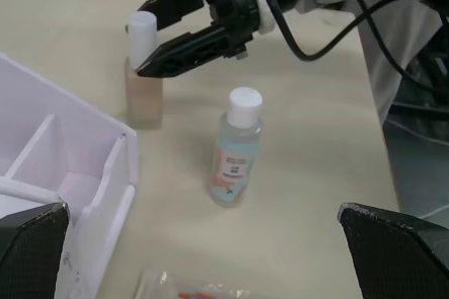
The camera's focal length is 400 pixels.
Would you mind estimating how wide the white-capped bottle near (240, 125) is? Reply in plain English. Somewhere near 3.2cm.
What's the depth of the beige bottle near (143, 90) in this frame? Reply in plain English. I'd say 36.1cm.
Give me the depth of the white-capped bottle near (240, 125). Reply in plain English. That's 28.2cm.
